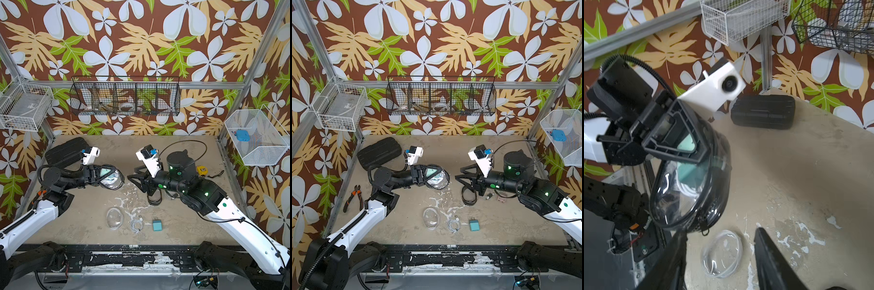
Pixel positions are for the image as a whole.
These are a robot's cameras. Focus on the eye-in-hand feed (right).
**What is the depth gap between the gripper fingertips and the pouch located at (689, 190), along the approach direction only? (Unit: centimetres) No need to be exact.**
roughly 5 centimetres

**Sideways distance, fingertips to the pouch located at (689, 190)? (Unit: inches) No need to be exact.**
1 inch left

